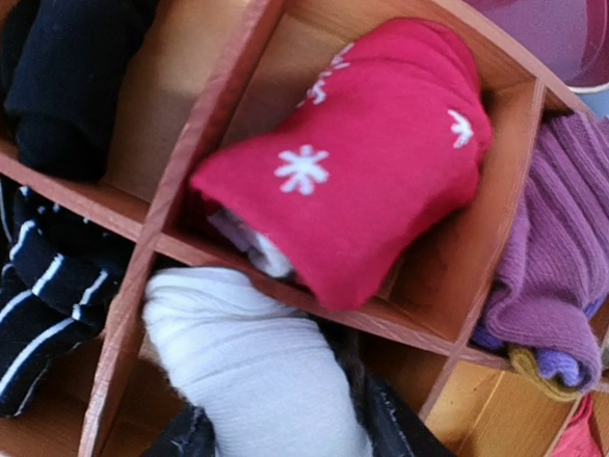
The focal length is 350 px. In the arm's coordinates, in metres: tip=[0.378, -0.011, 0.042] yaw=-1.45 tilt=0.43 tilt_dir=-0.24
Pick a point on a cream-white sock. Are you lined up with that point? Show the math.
Cream-white sock: at (241, 353)
Going straight down, the gripper lands at: (295, 394)
Gap right in the image ~ -0.014 m
Gap up in the image ~ 0.024 m
Image right, in the arm's axes = (cos(yaw), sin(yaw)) = (cos(-1.45), sin(-1.45)) = (0.121, -0.993)
Image up, in the arm's axes = (-sin(yaw), cos(yaw)) = (0.993, 0.121)
Move = gap right * image right + gap up * image up = -0.014 * (0.121, -0.993) + 0.024 * (0.993, 0.121) = (0.022, 0.017) m
New position = tip + move = (0.378, -0.011) + (0.022, 0.017) = (0.400, 0.006) m
Distance to move = sqrt(0.022**2 + 0.017**2) = 0.028 m
Lined up (within 0.02 m)? 0.028 >= 0.02, so no
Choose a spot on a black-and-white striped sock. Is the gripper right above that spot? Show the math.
Black-and-white striped sock: at (63, 270)
Going straight down, the gripper lands at: (295, 394)
Gap right in the image ~ -0.053 m
Gap up in the image ~ 0.042 m
Image right, in the arm's axes = (cos(yaw), sin(yaw)) = (cos(-1.45), sin(-1.45)) = (0.121, -0.993)
Image up, in the arm's axes = (-sin(yaw), cos(yaw)) = (0.993, 0.121)
Move = gap right * image right + gap up * image up = -0.053 * (0.121, -0.993) + 0.042 * (0.993, 0.121) = (0.035, 0.058) m
New position = tip + move = (0.378, -0.011) + (0.035, 0.058) = (0.413, 0.047) m
Distance to move = sqrt(0.035**2 + 0.058**2) = 0.068 m
Lined up (within 0.02 m)? 0.068 >= 0.02, so no
